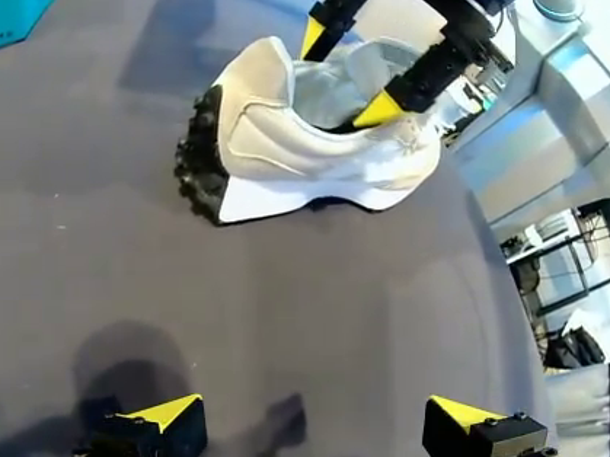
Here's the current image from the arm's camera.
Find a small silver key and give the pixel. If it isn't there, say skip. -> skip
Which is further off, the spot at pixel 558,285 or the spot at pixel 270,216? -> spot at pixel 558,285
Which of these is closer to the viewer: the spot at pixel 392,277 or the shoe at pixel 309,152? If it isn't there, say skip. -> shoe at pixel 309,152
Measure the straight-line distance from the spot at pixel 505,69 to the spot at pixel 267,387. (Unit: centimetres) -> 23.8
